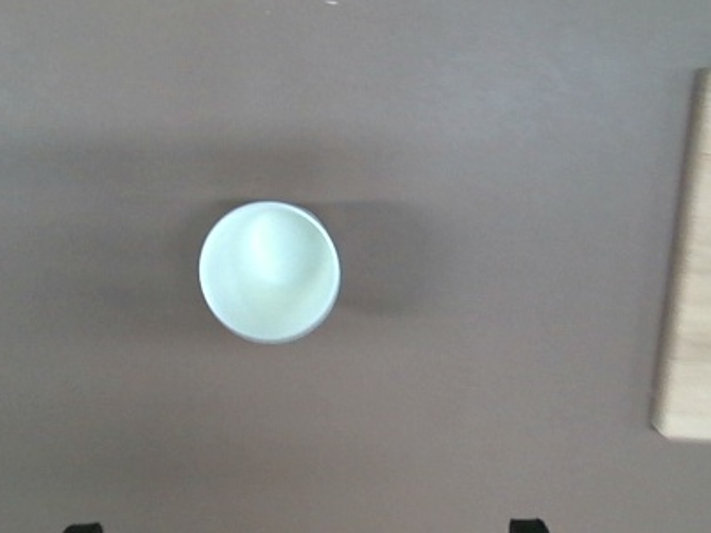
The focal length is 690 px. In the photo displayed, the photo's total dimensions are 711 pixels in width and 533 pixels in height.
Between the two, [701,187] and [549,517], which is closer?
[701,187]

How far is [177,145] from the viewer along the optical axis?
17.23 inches

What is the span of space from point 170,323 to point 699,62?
374 mm

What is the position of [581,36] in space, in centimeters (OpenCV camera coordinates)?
(13.6, -13.9, 41.4)

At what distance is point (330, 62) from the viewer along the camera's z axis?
42.4 cm

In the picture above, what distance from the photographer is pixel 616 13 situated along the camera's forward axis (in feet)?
1.35

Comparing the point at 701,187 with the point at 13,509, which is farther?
the point at 13,509

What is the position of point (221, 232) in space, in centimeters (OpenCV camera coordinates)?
(-8.1, -2.1, 41.0)

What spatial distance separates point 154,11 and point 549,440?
14.94 inches

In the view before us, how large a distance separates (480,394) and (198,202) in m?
0.23

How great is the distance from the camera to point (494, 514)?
18.76 inches

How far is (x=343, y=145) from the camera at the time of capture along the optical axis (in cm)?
43.3

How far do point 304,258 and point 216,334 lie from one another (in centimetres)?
8.6

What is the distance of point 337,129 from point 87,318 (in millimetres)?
212

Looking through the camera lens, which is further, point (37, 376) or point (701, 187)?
point (37, 376)

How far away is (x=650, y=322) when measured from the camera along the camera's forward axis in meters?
0.45

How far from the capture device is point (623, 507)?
18.56 inches

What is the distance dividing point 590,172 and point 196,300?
10.54 inches

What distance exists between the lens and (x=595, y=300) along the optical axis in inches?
17.52

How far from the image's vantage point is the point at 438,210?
0.44 m

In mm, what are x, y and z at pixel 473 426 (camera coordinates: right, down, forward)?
(81, 109, 465)
